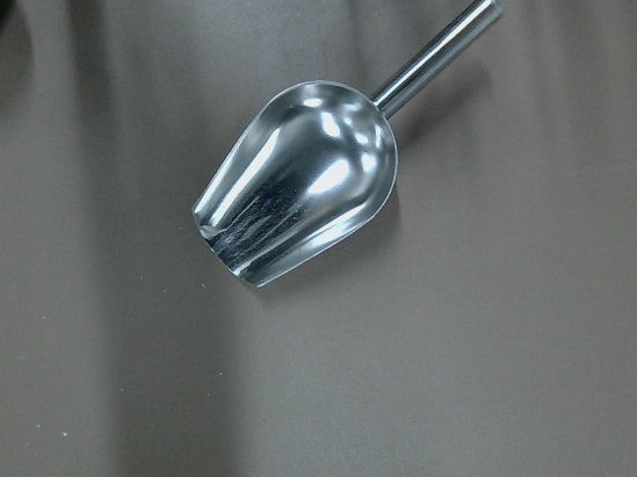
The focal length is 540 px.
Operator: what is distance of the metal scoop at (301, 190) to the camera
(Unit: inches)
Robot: about 13.7 in
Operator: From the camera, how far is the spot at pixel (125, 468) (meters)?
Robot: about 0.376 m
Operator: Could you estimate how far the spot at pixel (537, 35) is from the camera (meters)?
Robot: about 0.368 m
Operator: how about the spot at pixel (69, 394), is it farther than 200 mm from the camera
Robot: yes
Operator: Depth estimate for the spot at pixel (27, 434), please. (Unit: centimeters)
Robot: about 37.8 cm
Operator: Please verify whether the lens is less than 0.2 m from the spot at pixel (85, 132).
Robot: no
